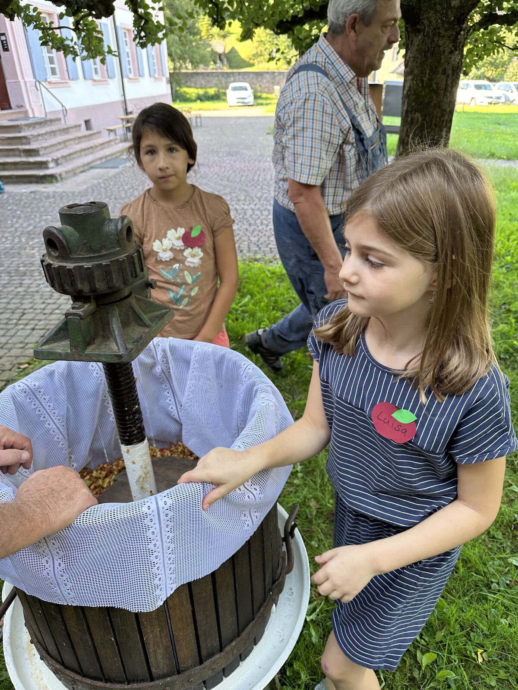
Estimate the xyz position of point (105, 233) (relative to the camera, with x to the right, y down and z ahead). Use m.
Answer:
(-0.30, -0.22, 0.99)

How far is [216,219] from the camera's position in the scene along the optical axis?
232 centimetres

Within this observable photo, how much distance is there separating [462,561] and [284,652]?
1.11 meters

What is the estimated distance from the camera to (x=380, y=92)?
133 inches

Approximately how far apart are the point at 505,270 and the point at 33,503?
16.9 feet

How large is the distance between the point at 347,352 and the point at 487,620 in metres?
1.48

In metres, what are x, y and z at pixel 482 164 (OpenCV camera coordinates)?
(0.54, -0.44, 1.22)

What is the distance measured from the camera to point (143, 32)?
3.22 m

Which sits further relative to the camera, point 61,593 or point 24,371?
point 24,371

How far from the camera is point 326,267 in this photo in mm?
2605

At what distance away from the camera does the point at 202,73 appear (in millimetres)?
32969

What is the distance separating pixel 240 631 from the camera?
1.43 metres

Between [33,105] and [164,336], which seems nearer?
[164,336]

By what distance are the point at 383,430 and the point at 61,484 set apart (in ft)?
2.47

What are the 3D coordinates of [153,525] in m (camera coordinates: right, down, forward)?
(-0.21, 0.37, 1.03)

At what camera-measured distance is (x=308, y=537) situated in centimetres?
241

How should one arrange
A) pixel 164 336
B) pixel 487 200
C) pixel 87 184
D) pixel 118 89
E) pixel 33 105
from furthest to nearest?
1. pixel 118 89
2. pixel 33 105
3. pixel 87 184
4. pixel 164 336
5. pixel 487 200

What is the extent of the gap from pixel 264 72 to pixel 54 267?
121ft

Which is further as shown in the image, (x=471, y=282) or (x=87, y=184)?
(x=87, y=184)

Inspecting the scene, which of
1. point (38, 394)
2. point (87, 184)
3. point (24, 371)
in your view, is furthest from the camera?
point (87, 184)

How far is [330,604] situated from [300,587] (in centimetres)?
49

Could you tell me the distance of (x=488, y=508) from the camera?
1201 mm

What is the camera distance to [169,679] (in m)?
1.31
